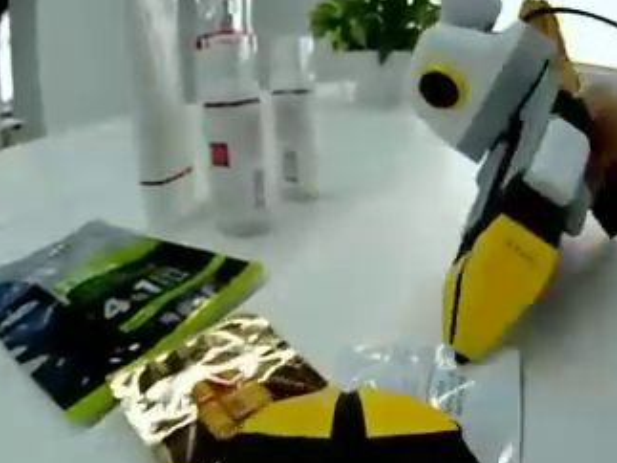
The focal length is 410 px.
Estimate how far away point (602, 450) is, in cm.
9.0
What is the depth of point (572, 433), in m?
0.100
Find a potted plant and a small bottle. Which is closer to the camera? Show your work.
Potted plant: at (377, 20), depth ≈ 87.4 cm
Small bottle: at (232, 113), depth ≈ 22.4 cm
Compare the depths: 22.4 < 87.4
Answer: small bottle
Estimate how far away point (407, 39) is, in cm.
90.4
